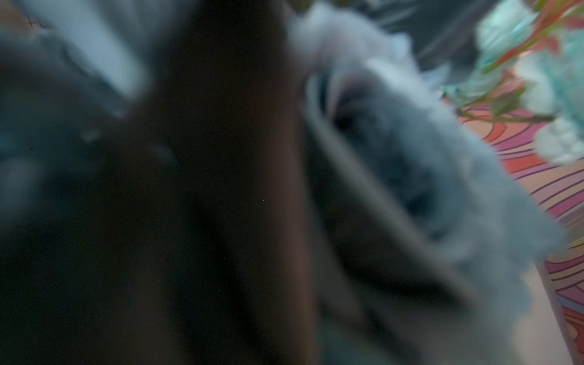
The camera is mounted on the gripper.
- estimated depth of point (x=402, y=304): 6.5 cm
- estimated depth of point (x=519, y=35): 8.9 cm
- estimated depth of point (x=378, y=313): 6.5 cm
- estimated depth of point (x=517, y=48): 9.0 cm
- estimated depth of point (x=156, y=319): 5.5 cm
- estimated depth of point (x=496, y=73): 9.2 cm
